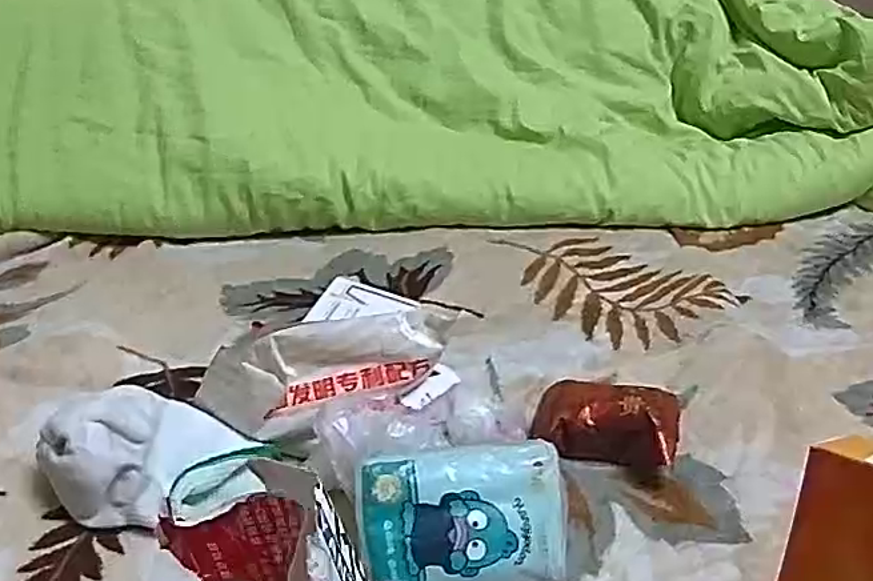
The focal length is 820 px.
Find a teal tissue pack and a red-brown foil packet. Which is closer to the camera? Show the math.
Teal tissue pack: at (469, 523), depth ≈ 29.5 cm
Red-brown foil packet: at (607, 420), depth ≈ 35.4 cm
Comparison: 29.5 < 35.4
Answer: teal tissue pack
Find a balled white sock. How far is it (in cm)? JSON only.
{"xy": [119, 455], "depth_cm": 32.6}
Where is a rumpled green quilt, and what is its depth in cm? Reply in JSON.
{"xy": [319, 43], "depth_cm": 61.2}
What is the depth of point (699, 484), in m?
0.35
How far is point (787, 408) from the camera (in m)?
0.38
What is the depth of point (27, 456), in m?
0.37
